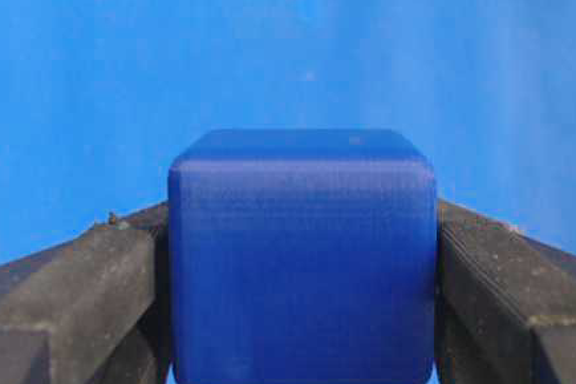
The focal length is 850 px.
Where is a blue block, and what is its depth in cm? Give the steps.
Location: (303, 259)
Edges: (170, 262), (435, 262)
Size in the image = 435 − 170 = 265 px
True size ≈ 4.0 cm
Distance from the camera = focal length × true size ÷ size in the image = 850 × 4.0 ÷ 265 = 12.8 cm
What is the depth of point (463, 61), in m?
0.364
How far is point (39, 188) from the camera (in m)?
0.365
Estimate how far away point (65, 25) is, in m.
0.358
